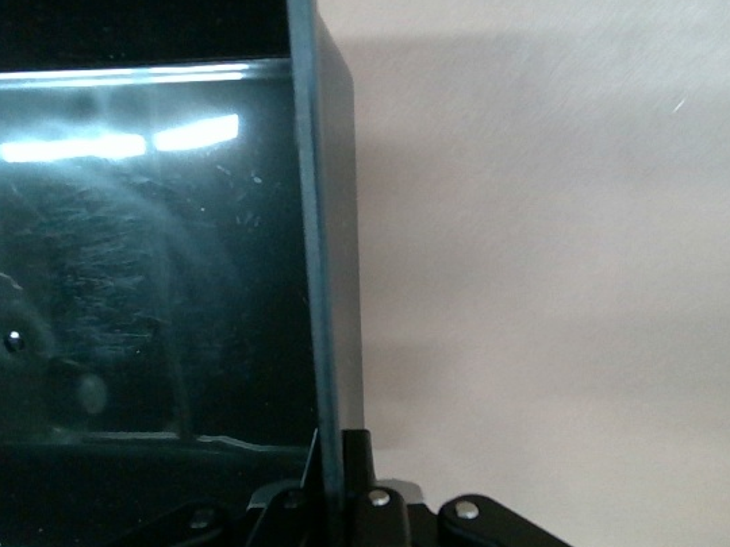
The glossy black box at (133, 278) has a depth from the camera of 22 cm.
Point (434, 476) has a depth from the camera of 26 cm.
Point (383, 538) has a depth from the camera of 10 cm.
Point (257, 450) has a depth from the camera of 23 cm.
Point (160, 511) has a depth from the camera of 23 cm.
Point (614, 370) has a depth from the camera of 23 cm.
